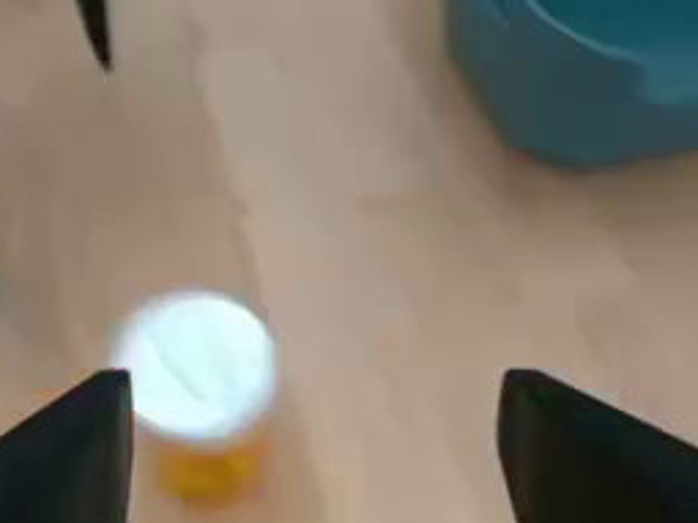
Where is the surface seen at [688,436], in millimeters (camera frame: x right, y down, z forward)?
(114, 60, 321)

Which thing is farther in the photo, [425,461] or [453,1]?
[453,1]

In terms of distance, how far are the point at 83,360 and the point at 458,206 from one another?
0.161 m

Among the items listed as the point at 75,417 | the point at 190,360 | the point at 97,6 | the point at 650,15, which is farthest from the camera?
the point at 650,15

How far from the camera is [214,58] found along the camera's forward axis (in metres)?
0.403

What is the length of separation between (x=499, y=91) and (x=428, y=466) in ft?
0.520

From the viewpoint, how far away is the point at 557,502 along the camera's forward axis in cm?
9.4

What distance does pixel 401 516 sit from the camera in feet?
0.964

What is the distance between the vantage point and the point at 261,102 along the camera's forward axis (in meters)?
0.390

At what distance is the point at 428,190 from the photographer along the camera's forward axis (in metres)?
0.371

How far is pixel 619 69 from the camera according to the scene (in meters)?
0.319

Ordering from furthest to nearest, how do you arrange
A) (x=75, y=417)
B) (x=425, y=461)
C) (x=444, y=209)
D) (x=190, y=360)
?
(x=444, y=209) → (x=425, y=461) → (x=190, y=360) → (x=75, y=417)

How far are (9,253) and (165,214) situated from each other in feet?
0.209

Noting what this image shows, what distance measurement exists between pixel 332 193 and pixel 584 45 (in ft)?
0.364

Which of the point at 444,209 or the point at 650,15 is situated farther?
the point at 650,15

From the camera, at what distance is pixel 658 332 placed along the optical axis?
343 mm

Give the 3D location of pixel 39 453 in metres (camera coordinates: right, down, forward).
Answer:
(-0.028, 0.017, 0.077)

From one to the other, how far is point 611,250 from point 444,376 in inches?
3.54

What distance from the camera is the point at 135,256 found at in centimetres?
34.0

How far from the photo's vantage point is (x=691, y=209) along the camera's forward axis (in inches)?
14.85

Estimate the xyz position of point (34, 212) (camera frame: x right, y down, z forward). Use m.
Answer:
(-0.128, -0.020, 0.347)
